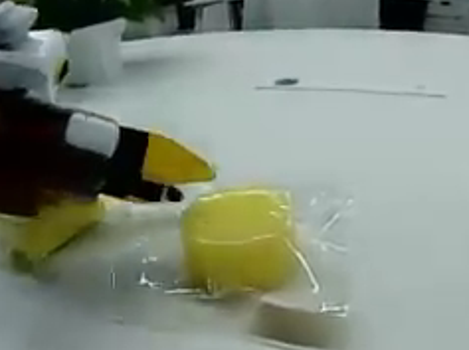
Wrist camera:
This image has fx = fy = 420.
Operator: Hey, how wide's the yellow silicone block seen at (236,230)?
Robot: About 6.7 centimeters.
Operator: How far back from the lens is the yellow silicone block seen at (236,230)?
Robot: About 25.0 centimeters.
